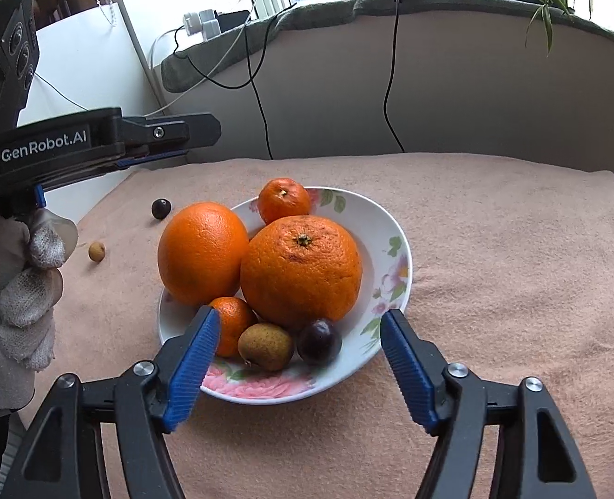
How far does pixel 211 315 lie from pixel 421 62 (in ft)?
1.35

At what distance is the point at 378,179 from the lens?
0.28 metres

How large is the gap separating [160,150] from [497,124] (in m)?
0.45

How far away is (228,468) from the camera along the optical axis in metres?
0.12

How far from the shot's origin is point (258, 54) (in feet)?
1.27

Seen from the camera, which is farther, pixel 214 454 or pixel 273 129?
pixel 273 129

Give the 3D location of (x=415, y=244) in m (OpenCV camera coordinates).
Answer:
(0.084, -0.003, 0.211)

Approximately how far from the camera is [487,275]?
0.17 meters

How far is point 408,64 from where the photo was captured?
0.33 m

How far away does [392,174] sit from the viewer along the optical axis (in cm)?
28.1

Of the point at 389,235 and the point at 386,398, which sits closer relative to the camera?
the point at 386,398

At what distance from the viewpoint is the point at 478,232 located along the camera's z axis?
20.1 cm

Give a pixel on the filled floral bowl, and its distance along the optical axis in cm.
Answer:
(394, 242), 17.9 cm

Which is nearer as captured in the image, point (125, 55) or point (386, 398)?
point (386, 398)

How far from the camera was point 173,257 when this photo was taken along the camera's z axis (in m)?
0.16

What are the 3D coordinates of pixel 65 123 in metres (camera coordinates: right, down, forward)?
(-0.079, -0.040, 0.062)

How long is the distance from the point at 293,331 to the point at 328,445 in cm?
6.8

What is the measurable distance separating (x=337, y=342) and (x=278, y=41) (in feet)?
1.43
